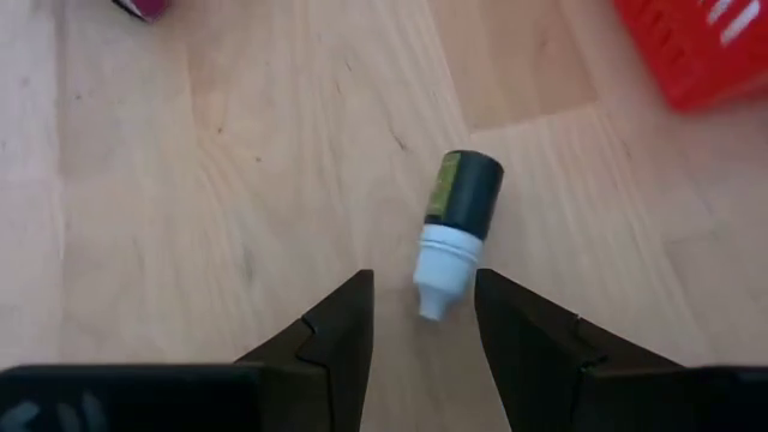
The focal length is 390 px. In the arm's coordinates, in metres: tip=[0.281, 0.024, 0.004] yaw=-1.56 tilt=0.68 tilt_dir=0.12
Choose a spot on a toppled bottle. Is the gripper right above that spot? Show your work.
Toppled bottle: pixel (457, 228)
Spot straight below the gripper: (423, 283)
Offset right in the image ≈ 0.010 m
Offset up in the image ≈ 0.013 m
Image right, in the arm's axes = (cos(yaw), sin(yaw)) = (cos(-1.56), sin(-1.56)) = (0.011, -1.000)
Image up, in the arm's axes = (-sin(yaw), cos(yaw)) = (1.000, 0.011)
Move = offset right × image right + offset up × image up = 0.010 × (0.011, -1.000) + 0.013 × (1.000, 0.011) = (0.013, -0.010) m
Target = tip + move = (0.281, 0.024) + (0.013, -0.010) = (0.294, 0.014) m
Length of the move = √(0.013² + (-0.010)²) = 0.016 m
Lined up (within 0.02 m)? 0.016 < 0.02, so yes
